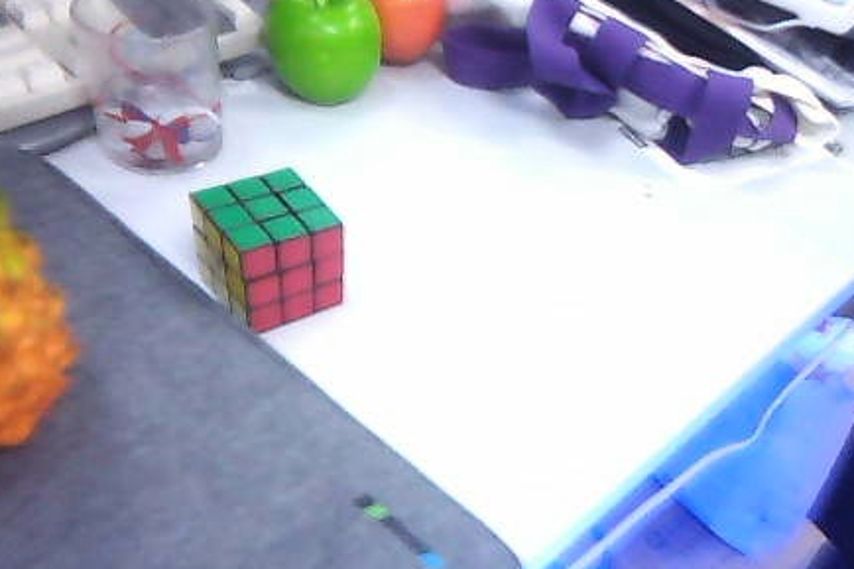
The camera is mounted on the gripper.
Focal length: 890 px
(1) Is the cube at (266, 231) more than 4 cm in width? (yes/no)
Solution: Yes.
